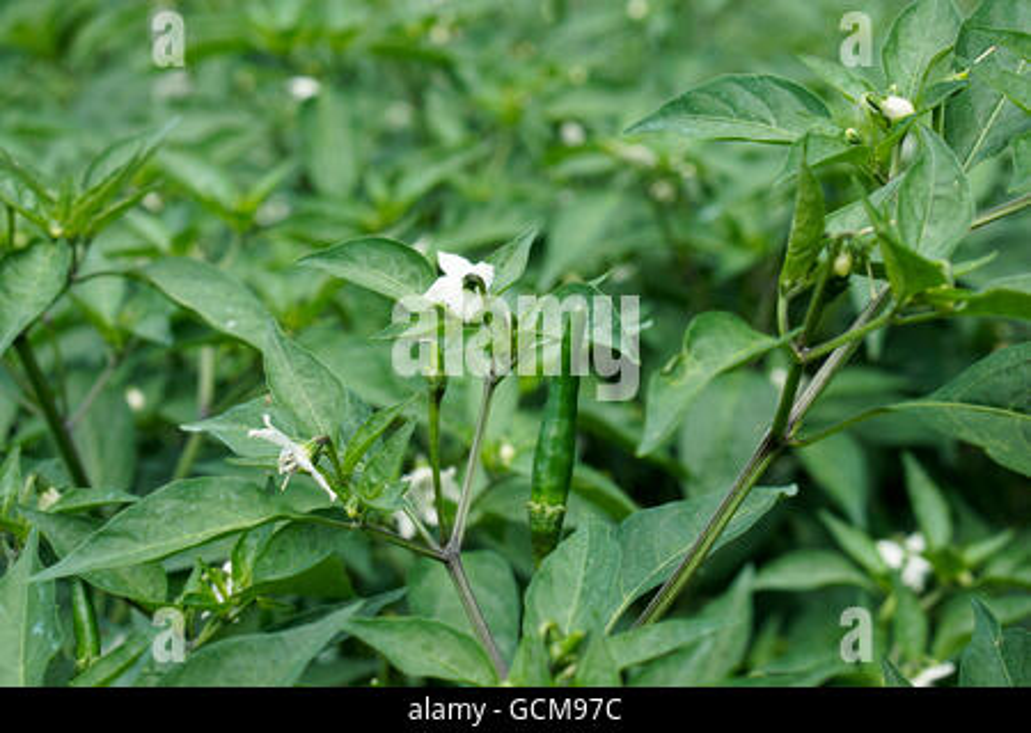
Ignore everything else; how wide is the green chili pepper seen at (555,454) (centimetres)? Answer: It measures about 1.1 centimetres.
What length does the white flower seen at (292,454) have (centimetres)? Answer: Best guess, 2.6 centimetres.
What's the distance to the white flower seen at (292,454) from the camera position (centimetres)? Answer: It's about 43.4 centimetres away.
